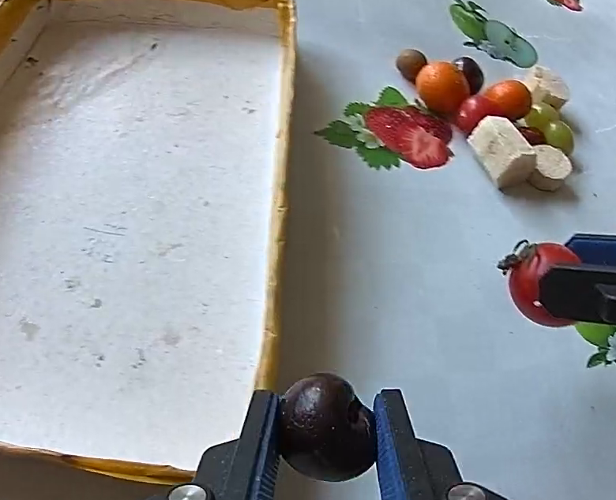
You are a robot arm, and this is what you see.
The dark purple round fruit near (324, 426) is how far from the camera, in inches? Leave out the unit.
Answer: 4.2
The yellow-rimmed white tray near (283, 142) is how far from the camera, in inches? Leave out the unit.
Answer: 8.5
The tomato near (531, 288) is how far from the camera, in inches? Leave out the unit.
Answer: 6.3
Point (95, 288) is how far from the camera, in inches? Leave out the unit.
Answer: 8.1
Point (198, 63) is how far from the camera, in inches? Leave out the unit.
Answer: 11.7
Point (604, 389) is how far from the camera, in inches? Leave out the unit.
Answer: 8.5
